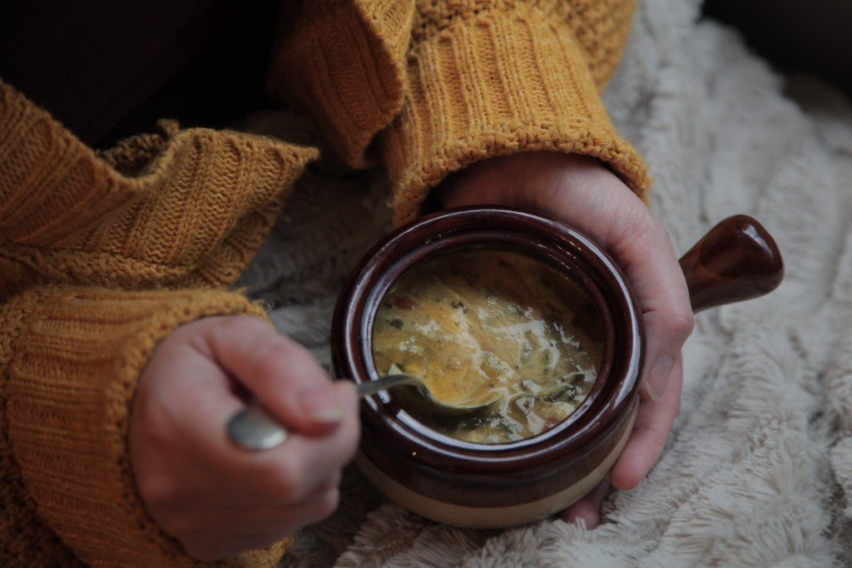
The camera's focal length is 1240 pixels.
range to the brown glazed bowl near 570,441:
0.47 m
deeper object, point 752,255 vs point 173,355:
point 752,255
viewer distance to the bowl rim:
0.52 m
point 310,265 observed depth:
0.62 m
